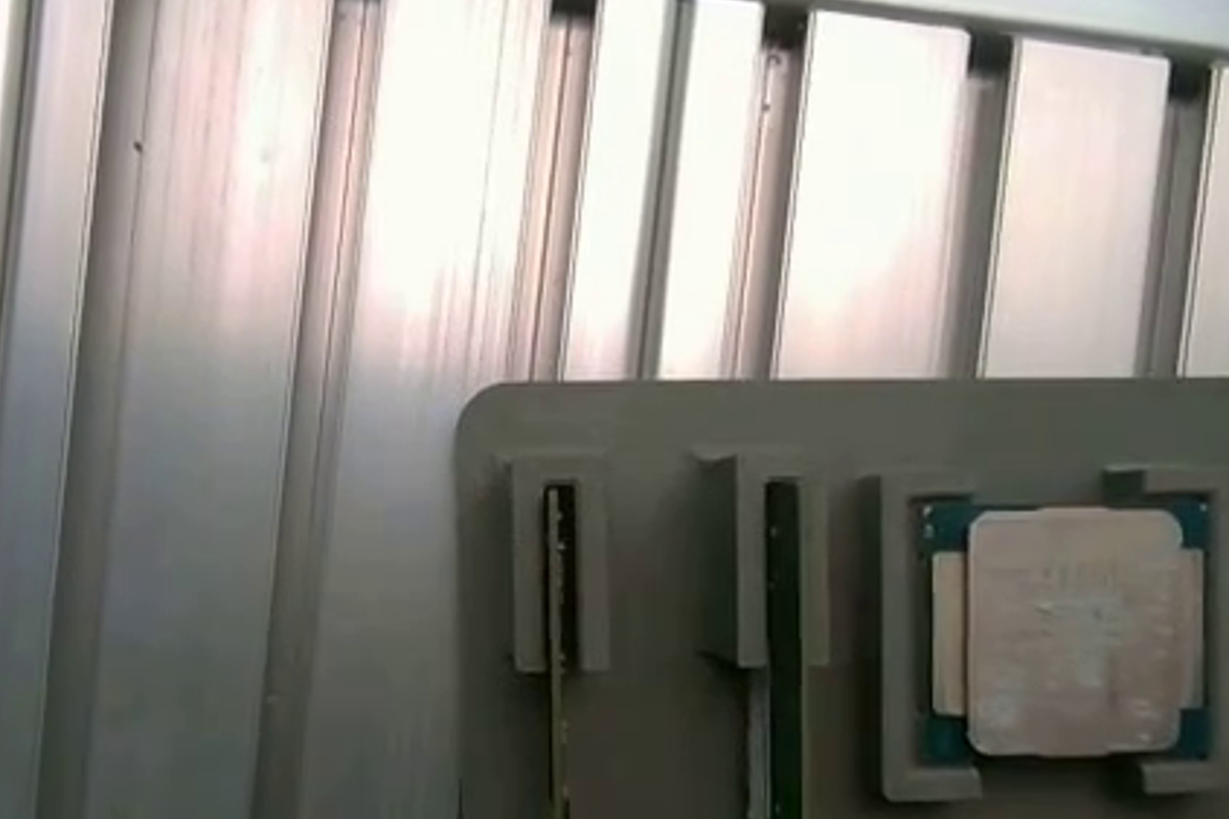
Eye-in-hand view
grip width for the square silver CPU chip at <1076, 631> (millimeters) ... 42
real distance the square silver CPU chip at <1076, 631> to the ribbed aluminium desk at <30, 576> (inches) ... 7
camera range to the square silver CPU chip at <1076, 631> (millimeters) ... 198
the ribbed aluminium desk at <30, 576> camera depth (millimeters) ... 210
